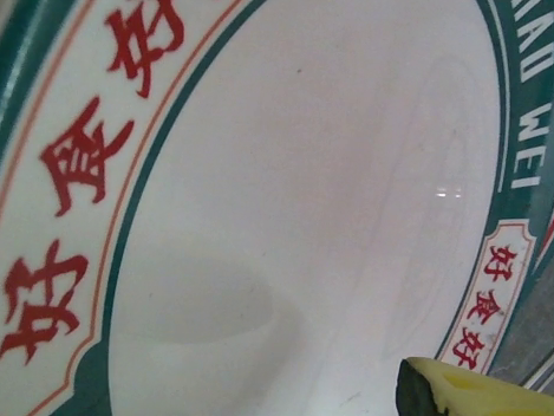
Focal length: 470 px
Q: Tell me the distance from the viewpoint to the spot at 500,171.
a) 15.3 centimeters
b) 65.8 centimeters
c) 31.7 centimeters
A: a
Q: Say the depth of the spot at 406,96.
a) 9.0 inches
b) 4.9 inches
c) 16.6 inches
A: b
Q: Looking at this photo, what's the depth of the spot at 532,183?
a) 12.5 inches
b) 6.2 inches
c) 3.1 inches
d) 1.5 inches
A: b
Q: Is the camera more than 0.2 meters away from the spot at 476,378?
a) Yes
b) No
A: b
